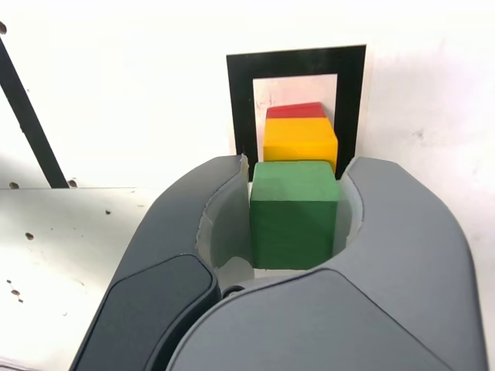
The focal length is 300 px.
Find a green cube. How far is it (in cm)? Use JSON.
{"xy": [279, 227], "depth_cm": 12.9}
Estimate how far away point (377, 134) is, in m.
0.236
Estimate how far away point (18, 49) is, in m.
0.230
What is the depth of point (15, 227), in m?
0.330
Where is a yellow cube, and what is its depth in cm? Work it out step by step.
Position in the image: (292, 139)
Opposite edges: (263, 139), (337, 145)
Apparent span = √((337 - 263)² + (145 - 139)²) = 74 px
Real span ≈ 4.0 cm
Distance from the camera = focal length · real span / apparent span = 300 · 4.0 / 74 = 16.2 cm
